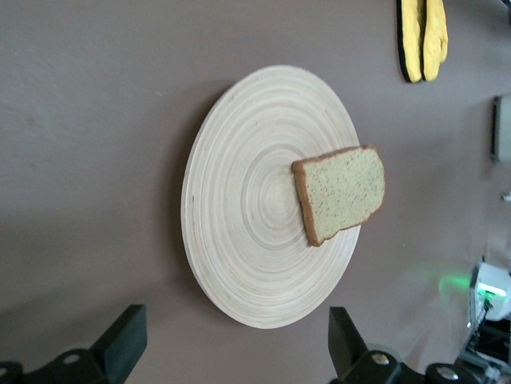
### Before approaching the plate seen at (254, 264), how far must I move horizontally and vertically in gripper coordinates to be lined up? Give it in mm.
The in-plane displacement from the gripper axis to the plate seen at (254, 264) amounts to 6 mm right and 32 mm down.

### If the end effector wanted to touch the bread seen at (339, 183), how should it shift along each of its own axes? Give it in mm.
118 mm right, 56 mm up and 253 mm forward, gripper frame.

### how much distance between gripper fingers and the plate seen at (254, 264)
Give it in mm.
Estimated at 187 mm.

